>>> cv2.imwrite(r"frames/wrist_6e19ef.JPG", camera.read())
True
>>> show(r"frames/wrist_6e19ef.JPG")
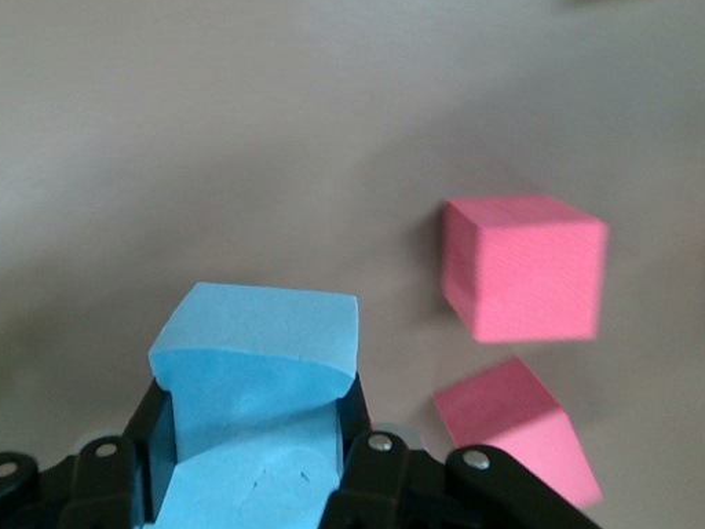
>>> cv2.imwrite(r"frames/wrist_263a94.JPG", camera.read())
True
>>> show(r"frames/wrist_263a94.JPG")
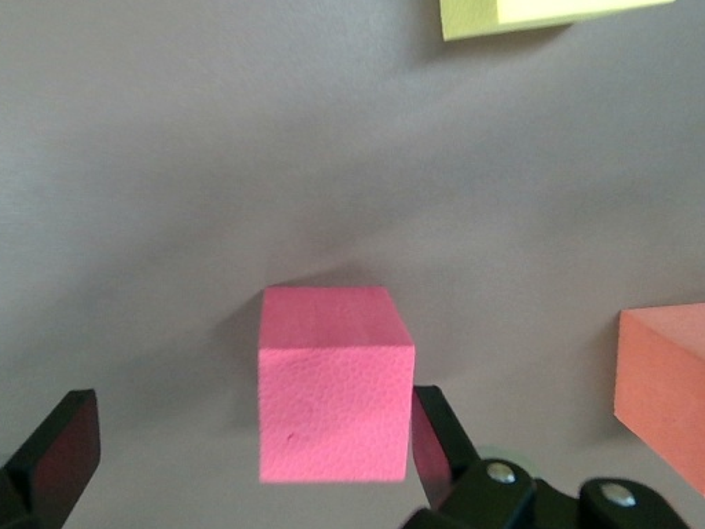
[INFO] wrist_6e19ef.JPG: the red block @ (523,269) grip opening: 8.3 cm
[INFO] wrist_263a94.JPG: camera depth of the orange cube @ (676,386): 23.4 cm
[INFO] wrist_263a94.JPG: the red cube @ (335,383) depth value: 20.9 cm
